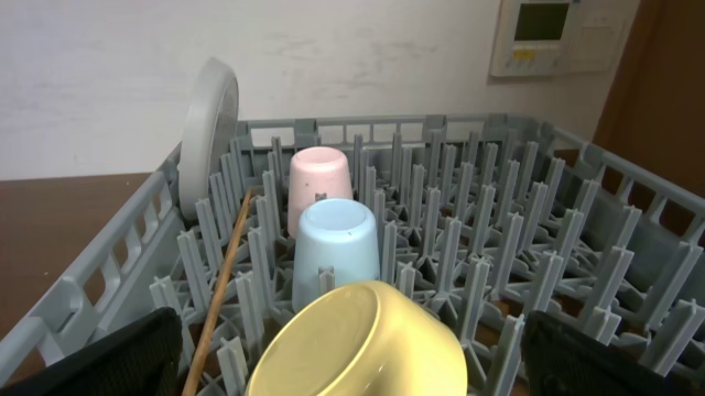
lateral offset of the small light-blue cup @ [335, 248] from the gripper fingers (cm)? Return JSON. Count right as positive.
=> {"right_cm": -1.1}
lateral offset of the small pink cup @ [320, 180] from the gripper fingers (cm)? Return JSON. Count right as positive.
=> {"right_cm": -3.1}
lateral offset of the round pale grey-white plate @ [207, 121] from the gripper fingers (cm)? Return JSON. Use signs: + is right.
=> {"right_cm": -13.7}
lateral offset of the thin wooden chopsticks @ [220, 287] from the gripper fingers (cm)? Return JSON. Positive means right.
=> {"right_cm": -11.6}
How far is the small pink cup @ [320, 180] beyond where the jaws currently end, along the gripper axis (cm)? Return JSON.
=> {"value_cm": 25.7}
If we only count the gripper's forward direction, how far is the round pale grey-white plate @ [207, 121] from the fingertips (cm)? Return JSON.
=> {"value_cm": 26.7}
